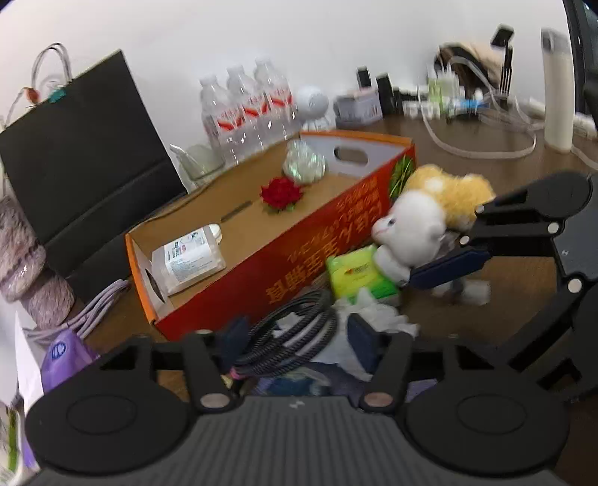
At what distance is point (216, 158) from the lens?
506 millimetres

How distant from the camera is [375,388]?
0.208ft

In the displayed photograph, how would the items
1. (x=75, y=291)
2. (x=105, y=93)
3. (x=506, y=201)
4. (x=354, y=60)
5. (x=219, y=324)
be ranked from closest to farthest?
1. (x=506, y=201)
2. (x=219, y=324)
3. (x=105, y=93)
4. (x=75, y=291)
5. (x=354, y=60)

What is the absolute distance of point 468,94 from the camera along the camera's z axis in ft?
2.045

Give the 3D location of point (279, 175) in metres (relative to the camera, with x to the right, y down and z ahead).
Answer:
(-0.030, -0.121, 0.437)

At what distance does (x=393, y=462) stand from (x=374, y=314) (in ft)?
0.462

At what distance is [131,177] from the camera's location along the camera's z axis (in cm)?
35.2

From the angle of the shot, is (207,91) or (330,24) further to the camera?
(330,24)

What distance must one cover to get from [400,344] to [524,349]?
0.171ft

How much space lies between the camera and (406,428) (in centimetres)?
4.9

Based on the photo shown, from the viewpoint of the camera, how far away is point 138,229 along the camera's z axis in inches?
13.09

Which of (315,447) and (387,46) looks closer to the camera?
(315,447)

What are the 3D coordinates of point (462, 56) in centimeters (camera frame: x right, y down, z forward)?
(56.4, -67.3, 66.5)

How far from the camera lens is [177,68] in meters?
0.407

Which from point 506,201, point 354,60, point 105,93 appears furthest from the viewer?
point 354,60

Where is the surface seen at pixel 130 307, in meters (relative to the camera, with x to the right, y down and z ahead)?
(-0.220, 0.074, 0.314)

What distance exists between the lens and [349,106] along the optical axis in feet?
1.991

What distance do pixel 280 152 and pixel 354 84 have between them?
1.349 ft

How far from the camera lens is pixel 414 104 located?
575 mm

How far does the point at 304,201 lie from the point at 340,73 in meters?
0.463

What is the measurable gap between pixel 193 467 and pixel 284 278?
7.48 inches

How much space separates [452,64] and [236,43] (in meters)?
0.657
